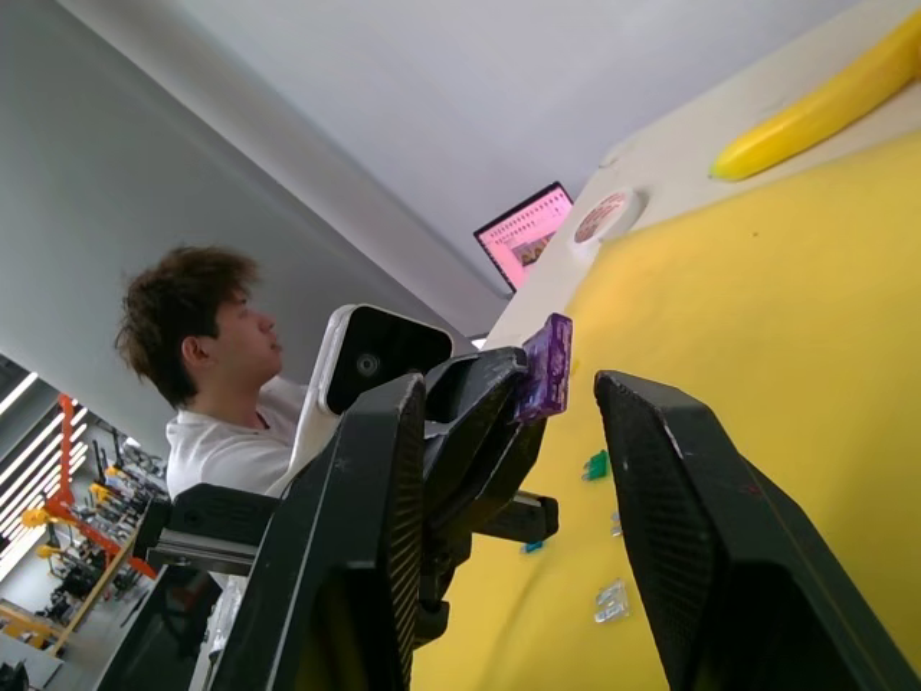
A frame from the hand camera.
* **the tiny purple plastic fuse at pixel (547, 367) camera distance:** 10.6 cm
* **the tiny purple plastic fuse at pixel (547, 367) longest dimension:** 1.9 cm
